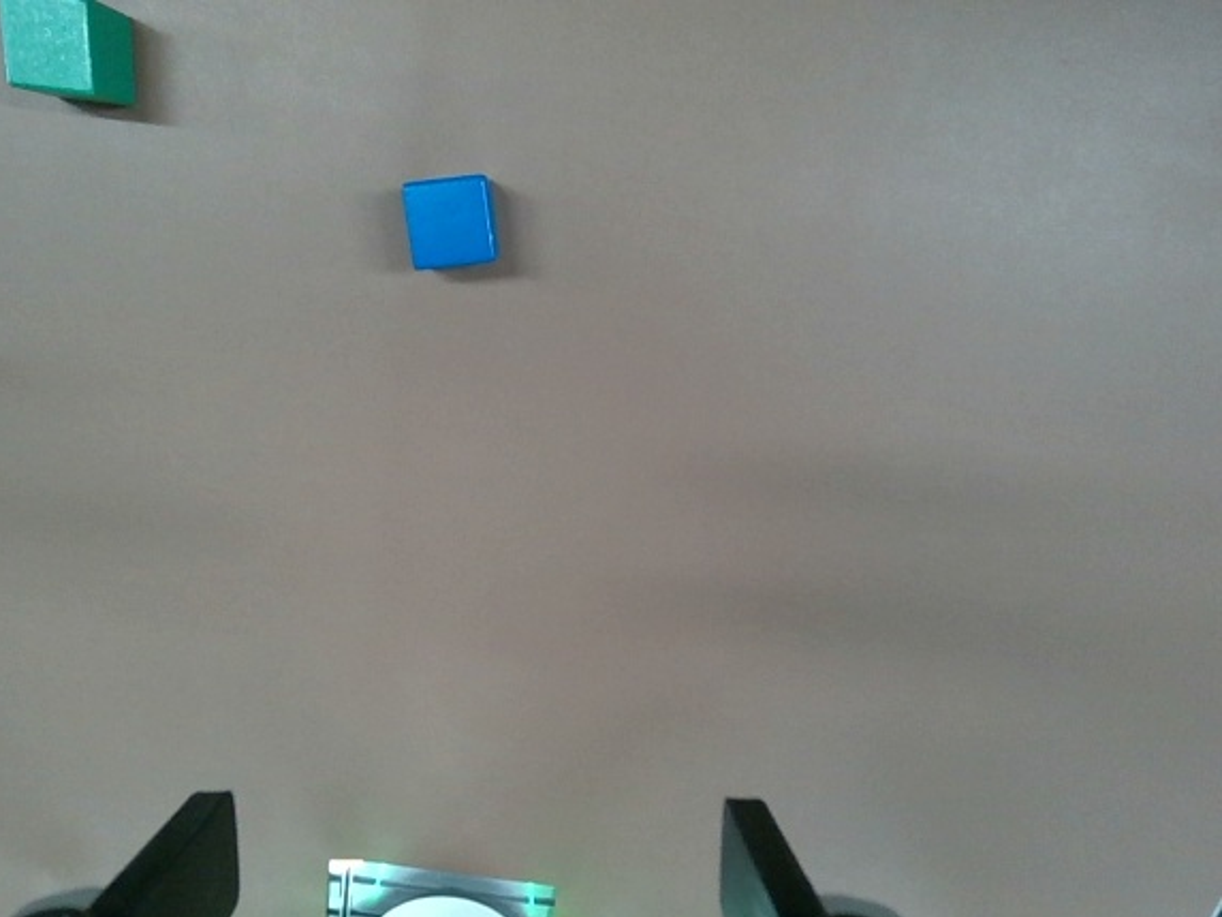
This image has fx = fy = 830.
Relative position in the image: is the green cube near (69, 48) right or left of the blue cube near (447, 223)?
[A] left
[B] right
A
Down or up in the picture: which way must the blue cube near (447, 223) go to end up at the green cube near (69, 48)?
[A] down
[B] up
B
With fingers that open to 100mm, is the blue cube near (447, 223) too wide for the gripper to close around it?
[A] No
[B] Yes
A
